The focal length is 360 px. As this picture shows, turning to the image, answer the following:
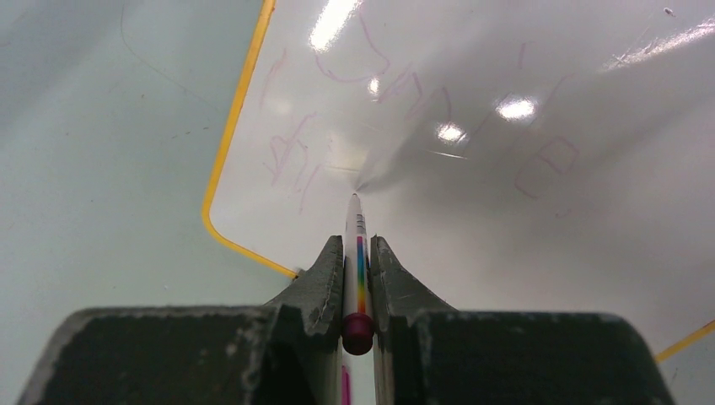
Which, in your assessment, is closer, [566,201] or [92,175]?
[566,201]

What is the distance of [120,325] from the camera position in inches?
1.35

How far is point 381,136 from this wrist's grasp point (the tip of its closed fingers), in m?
0.087

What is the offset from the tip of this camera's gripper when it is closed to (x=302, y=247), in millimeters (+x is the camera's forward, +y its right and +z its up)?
(125, -43, -16)

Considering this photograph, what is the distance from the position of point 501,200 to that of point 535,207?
21 mm

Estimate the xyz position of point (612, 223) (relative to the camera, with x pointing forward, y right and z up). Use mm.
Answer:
(217, 152, -11)

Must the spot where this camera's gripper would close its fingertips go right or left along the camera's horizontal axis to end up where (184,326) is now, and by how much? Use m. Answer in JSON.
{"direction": "left", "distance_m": 0.016}

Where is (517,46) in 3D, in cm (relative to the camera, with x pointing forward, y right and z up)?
(17.7, 7.7, 7.7)

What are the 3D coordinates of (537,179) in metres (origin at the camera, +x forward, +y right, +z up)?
(0.210, 0.103, 0.014)

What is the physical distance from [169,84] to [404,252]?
0.810 feet

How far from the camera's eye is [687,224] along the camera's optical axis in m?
0.210

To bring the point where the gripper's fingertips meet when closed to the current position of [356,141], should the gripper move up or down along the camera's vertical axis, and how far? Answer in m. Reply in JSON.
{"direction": "up", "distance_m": 0.055}

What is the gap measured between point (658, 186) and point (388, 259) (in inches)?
7.09

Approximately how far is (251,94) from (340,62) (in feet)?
0.188

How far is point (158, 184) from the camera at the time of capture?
296mm

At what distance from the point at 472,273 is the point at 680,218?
0.125m

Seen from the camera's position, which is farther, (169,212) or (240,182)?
(169,212)

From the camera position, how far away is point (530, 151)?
0.663 feet

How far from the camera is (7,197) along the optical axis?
272 mm

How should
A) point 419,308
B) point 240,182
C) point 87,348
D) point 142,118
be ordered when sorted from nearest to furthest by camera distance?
1. point 87,348
2. point 419,308
3. point 240,182
4. point 142,118

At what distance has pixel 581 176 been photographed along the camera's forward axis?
204mm

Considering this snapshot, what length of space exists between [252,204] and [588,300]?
252 millimetres

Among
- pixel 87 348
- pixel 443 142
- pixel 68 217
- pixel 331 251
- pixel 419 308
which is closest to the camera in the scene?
pixel 87 348

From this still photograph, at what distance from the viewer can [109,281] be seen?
0.904 feet

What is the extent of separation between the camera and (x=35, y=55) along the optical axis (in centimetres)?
29.5

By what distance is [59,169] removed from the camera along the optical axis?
0.928 ft

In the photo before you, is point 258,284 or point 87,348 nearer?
point 87,348
